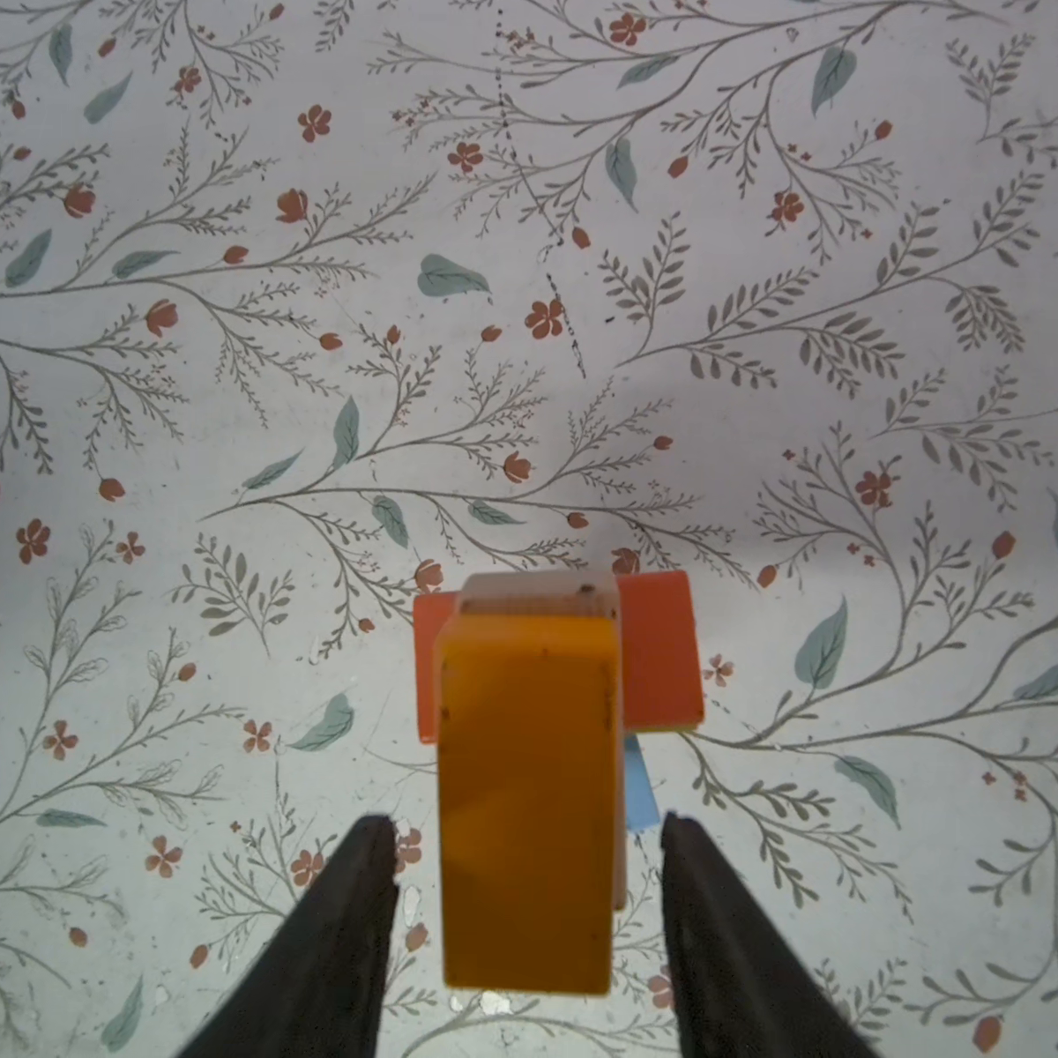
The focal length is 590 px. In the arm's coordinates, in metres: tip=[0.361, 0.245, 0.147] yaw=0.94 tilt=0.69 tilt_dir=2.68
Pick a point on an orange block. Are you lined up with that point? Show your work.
Orange block: at (526, 778)
Spot straight below the gripper: (521, 852)
Error right in the picture ≈ 0.004 m
Error up in the picture ≈ 0.014 m
Picture right, in the arm's axes = (cos(yaw), sin(yaw)) = (cos(0.94), sin(0.94)) = (0.590, 0.808)
Picture up, in the arm's axes = (-sin(yaw), cos(yaw)) = (-0.808, 0.590)
Move = error right · picture right + error up · picture up = 0.004 · (0.590, 0.808) + 0.014 · (-0.808, 0.590) = (-0.009, 0.011) m
Goal = tip + move = (0.361, 0.245) + (-0.009, 0.011) = (0.352, 0.256) m
Distance to move = √((-0.009)² + 0.011²) = 0.014 m
Lined up (within 0.02 m)? 0.014 < 0.02, so yes
